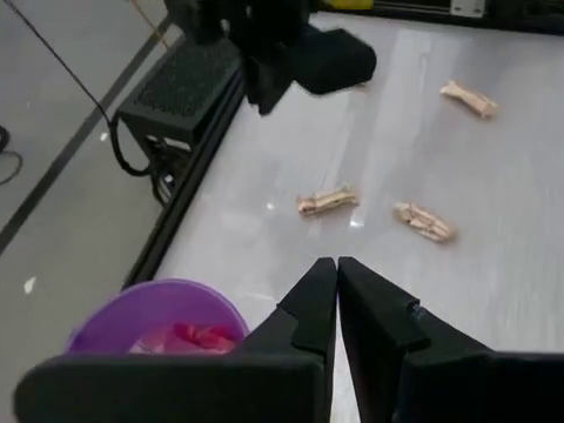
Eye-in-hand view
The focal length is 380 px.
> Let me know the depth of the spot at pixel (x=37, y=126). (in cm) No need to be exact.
187cm
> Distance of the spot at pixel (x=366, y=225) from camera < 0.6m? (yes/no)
yes
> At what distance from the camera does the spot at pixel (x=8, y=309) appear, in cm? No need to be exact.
137cm
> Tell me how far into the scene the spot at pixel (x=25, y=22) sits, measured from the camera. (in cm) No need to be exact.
236cm
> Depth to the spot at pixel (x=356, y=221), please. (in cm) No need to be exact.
45cm
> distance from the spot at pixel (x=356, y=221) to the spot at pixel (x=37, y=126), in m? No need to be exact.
1.94m
